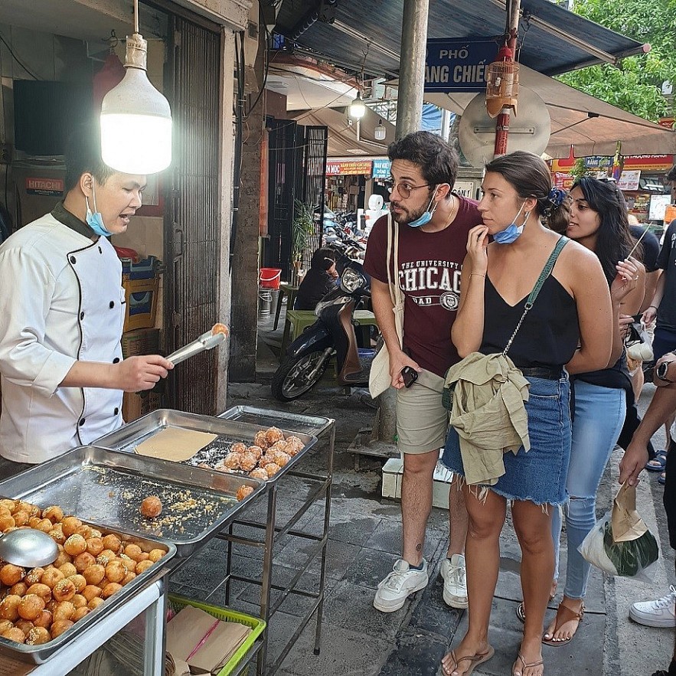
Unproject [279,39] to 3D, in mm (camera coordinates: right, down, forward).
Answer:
(-695, -3567, 7844)

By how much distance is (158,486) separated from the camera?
201 centimetres

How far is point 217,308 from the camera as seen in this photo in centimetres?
522

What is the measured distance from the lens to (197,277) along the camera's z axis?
4.96 metres

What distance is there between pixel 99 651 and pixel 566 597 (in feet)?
7.23

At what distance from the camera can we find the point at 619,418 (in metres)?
2.77

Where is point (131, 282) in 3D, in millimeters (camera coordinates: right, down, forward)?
(-1417, -378, 4500)

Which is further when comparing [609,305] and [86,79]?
[86,79]

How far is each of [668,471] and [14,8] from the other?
4608 millimetres

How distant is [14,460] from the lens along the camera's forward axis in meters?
2.25

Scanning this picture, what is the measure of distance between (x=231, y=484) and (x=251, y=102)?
5743 millimetres

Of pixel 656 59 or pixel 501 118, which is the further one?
pixel 656 59

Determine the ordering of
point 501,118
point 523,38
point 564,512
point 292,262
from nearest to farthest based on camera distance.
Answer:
point 564,512 < point 501,118 < point 523,38 < point 292,262

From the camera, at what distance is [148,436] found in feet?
7.79

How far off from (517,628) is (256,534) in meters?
1.56

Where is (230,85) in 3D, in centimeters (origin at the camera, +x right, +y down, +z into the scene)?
(-83, -193, 502)

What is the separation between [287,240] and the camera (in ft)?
37.1

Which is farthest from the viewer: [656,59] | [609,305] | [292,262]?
[656,59]

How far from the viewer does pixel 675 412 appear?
8.32ft

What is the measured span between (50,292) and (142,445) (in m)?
0.60

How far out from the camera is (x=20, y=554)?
1.45 m

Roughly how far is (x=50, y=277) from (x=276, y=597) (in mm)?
1920

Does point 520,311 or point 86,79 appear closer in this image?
point 520,311
